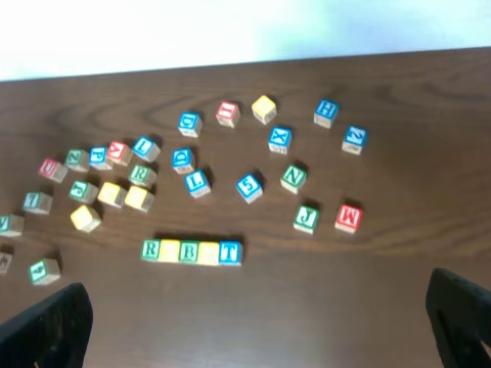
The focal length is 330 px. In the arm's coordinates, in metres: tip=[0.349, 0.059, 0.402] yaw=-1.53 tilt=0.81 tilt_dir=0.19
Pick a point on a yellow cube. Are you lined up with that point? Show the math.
Yellow cube: pixel (208, 246)
Where the gripper would land, going straight down: (294, 311)
Offset right in the picture ≈ -0.122 m
Offset up in the picture ≈ 0.088 m
Picture right, in the arm's axes = (cos(yaw), sin(yaw)) = (cos(-1.53), sin(-1.53)) = (0.041, -0.999)
Picture up, in the arm's axes = (-sin(yaw), cos(yaw)) = (0.999, 0.041)
Move = offset right · picture right + offset up · picture up = -0.122 · (0.041, -0.999) + 0.088 · (0.999, 0.041) = (0.083, 0.125) m
New position = tip + move = (0.349, 0.059) + (0.083, 0.125) = (0.432, 0.184) m
Distance to move = √(0.083² + 0.125²) = 0.150 m
Lined up (within 0.02 m)? 0.150 ≥ 0.02, so no
